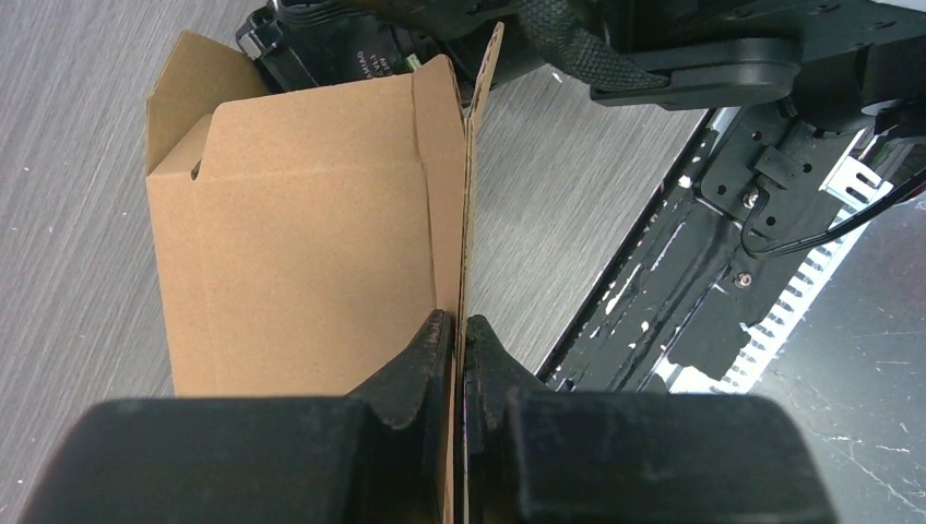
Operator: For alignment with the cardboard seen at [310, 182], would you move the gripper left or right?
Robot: Left
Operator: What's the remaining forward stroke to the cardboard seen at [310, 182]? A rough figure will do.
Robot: Around 52 mm
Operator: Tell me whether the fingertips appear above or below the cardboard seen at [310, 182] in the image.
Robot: Below
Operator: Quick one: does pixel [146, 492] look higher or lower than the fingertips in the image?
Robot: Lower
